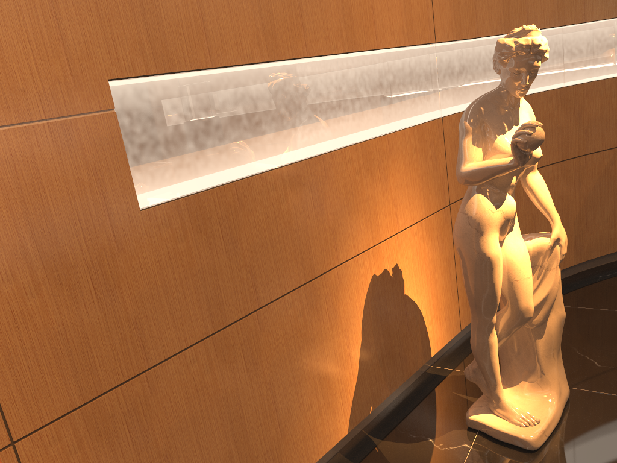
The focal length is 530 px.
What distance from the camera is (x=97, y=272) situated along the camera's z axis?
1612mm

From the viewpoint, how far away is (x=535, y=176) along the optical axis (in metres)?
2.42

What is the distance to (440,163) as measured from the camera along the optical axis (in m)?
3.06

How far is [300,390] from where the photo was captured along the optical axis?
7.60 ft

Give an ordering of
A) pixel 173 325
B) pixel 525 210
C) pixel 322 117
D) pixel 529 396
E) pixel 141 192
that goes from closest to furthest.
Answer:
1. pixel 141 192
2. pixel 173 325
3. pixel 322 117
4. pixel 529 396
5. pixel 525 210

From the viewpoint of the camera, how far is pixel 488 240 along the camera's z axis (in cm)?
226

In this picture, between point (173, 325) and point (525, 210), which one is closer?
point (173, 325)

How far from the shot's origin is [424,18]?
283cm

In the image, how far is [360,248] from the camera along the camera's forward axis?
2.56 m

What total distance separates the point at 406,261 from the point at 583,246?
201cm

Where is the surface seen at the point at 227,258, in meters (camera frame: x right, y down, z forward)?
(-0.30, 0.10, 1.97)

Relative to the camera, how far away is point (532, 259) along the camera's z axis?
2.51 m

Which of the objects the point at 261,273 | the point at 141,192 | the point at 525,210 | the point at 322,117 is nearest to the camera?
the point at 141,192

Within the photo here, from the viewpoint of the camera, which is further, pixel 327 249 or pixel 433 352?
pixel 433 352

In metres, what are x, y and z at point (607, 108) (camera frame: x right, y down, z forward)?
(2.19, -0.90, 3.91)

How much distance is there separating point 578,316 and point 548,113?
4.58ft

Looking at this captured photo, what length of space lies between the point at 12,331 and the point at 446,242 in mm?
2370

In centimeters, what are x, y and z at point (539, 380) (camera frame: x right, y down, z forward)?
(114, 73, 263)

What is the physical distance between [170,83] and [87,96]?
294 millimetres

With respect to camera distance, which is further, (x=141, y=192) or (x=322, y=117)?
(x=322, y=117)

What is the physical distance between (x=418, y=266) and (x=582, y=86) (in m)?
1.99

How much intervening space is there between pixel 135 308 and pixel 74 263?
253mm

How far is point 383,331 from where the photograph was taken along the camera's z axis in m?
2.75
